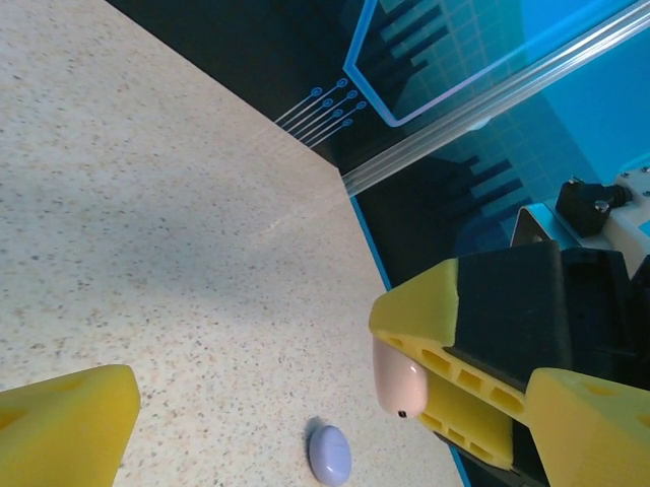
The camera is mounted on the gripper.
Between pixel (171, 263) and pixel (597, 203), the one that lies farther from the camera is pixel (171, 263).
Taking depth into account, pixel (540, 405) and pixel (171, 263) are 11.1 in apart.
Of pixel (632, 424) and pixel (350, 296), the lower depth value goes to pixel (632, 424).
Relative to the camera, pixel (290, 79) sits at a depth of 22.8 in.
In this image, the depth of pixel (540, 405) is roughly 3.5 in.
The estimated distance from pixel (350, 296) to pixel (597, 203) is 17.1 in.
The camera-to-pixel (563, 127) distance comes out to 27.8 in.
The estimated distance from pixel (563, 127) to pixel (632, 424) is 30.8 in.
